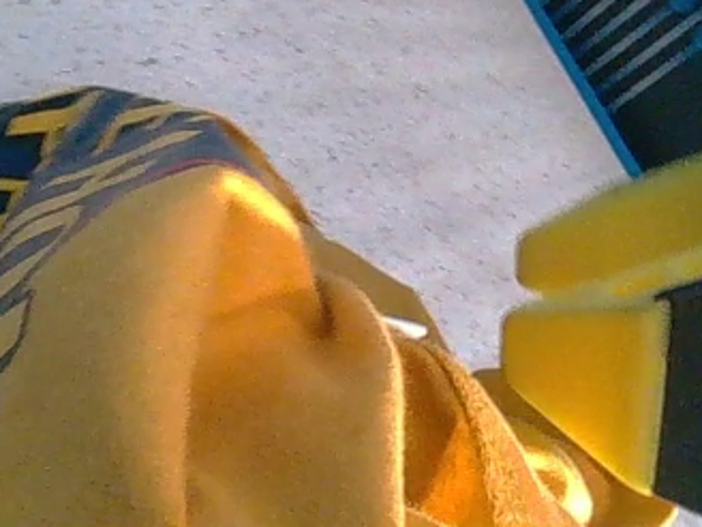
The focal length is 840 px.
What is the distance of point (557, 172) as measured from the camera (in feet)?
1.925

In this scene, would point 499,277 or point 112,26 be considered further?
point 499,277

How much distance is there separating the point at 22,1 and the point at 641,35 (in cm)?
49.6

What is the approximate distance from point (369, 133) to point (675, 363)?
1.144 feet

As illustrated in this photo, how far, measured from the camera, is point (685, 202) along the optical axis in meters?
0.213

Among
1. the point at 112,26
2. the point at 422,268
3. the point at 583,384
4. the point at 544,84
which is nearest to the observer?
the point at 583,384

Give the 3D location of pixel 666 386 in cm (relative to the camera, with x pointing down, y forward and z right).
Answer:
(2.0, 13.6, 5.2)

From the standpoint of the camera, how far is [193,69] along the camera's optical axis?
1.334 feet

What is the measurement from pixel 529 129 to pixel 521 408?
0.454 m

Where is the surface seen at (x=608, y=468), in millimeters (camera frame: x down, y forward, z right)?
(36, 144, 46)

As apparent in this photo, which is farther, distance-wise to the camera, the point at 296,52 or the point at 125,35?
the point at 296,52

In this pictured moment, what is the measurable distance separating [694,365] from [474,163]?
1.309 ft

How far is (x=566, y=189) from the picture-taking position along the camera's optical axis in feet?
1.916

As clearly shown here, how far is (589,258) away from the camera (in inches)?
8.85

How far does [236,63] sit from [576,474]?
1.079 feet

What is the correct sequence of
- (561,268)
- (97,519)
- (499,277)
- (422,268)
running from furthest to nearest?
(499,277) → (422,268) → (561,268) → (97,519)

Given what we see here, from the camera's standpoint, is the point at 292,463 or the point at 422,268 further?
the point at 422,268

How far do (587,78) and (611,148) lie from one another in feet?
0.284

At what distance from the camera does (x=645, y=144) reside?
0.695m

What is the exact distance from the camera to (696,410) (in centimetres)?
13.5

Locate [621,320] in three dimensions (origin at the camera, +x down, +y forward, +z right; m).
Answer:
(0.010, 0.138, 0.045)

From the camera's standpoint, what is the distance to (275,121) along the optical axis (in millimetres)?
425

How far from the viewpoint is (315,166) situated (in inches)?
16.86
